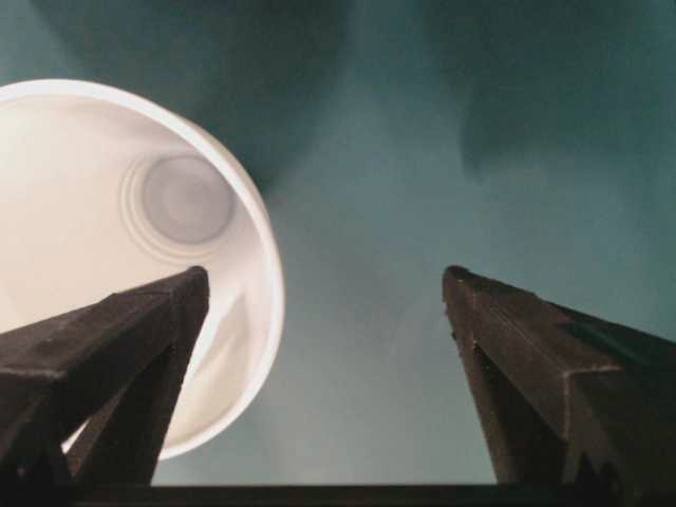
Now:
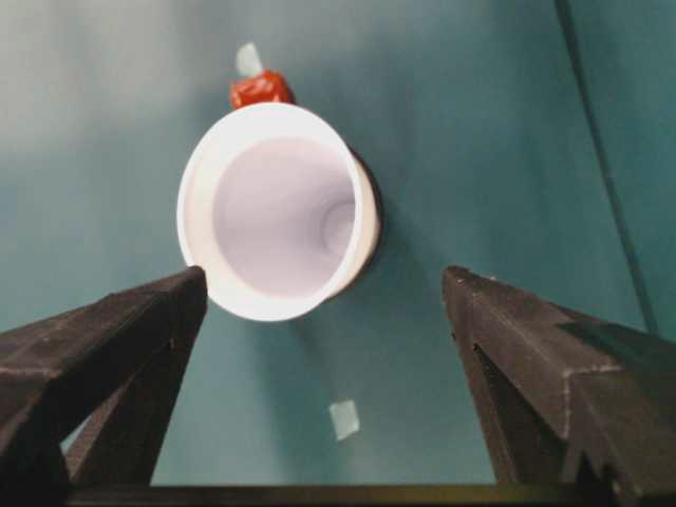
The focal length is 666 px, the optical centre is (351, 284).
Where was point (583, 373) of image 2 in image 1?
on the gripper
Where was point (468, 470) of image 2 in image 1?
[386, 252]
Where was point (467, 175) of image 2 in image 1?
out of view
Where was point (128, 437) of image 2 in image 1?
on the gripper
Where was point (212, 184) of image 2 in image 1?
out of view
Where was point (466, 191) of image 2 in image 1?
out of view
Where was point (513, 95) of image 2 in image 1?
out of view
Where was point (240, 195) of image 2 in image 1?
out of view
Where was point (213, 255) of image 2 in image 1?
out of view
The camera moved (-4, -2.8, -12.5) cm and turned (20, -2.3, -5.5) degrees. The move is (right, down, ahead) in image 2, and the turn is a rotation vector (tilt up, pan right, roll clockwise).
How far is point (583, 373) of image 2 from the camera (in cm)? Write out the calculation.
Match in image 1: it moves with the camera, so can't triangulate
Depth by eye ≈ 7.0 cm
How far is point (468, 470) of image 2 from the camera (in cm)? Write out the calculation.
Match in image 1: (386, 252)
Lens distortion: small
Corrected for the turn = (386, 252) rotated by (-20, 2.3, 5.5) degrees = (407, 496)
Disparity in x = 407 - 468 = -61 px
Pixels from centre = 407 - 351 = 56 px
Depth = (focal length · move right - pixels from centre · move ahead) / disparity = (666 · (-4) - 56 · (-12.5)) / (-61) = (-2664 - (-700)) / (-61) = -1964 / (-61) = 32.2 cm
